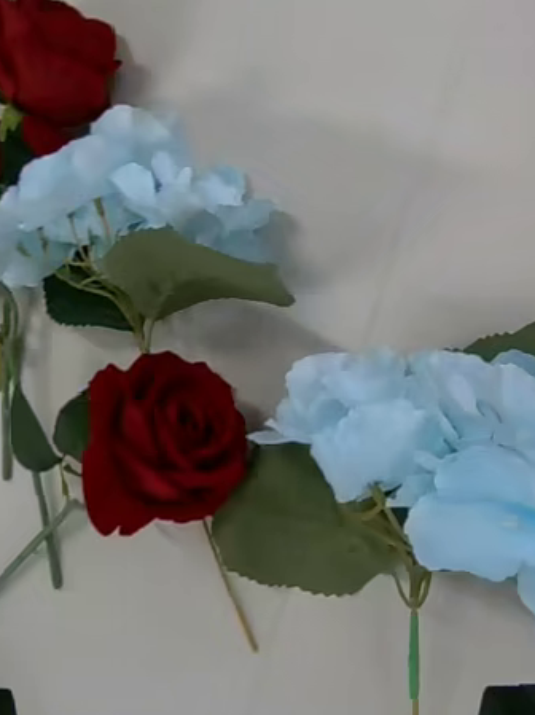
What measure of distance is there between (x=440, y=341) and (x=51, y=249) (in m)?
0.207

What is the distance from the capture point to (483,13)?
0.278 m

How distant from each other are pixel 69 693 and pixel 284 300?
0.323 m

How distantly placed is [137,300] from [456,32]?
0.616ft

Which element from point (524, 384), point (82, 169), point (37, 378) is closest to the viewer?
point (524, 384)

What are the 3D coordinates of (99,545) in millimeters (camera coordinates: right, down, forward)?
(-108, 121, 392)

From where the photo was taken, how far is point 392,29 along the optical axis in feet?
0.975

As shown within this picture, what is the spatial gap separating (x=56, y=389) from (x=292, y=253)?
7.46 inches

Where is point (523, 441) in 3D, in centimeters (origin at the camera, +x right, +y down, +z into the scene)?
(8.7, 2.9, 21.7)

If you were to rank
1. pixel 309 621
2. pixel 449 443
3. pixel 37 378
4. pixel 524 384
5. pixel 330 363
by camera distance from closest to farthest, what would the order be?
pixel 449 443
pixel 524 384
pixel 330 363
pixel 309 621
pixel 37 378

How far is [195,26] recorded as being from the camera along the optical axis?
35.0 centimetres

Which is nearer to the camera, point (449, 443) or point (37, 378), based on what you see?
point (449, 443)

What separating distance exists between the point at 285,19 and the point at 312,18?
0.59 inches

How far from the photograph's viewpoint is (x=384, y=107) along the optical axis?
11.80 inches

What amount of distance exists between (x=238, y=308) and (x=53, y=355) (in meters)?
0.146

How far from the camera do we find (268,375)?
331 millimetres

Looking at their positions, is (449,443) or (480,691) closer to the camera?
(449,443)

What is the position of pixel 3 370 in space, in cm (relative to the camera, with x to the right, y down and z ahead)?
(-18.4, 0.9, 42.6)

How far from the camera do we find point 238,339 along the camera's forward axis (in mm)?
339

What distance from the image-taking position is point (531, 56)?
270 mm

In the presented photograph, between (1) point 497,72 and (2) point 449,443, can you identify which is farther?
(1) point 497,72

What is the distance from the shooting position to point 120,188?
11.12 inches

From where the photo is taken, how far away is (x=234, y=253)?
31.8cm
